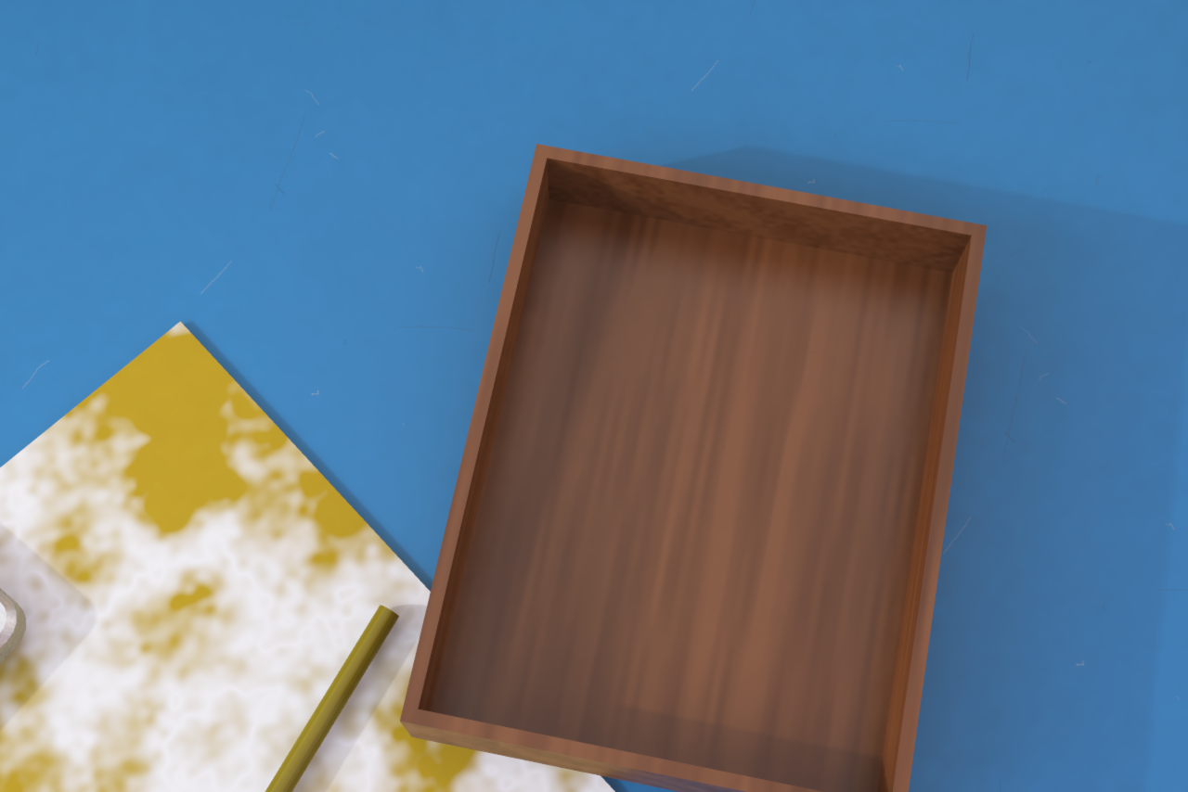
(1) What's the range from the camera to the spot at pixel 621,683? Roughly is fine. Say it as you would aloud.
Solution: Forty-five centimetres
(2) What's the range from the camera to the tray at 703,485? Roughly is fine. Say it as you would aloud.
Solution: Forty-seven centimetres
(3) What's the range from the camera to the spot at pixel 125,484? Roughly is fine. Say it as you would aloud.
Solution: Forty-seven centimetres
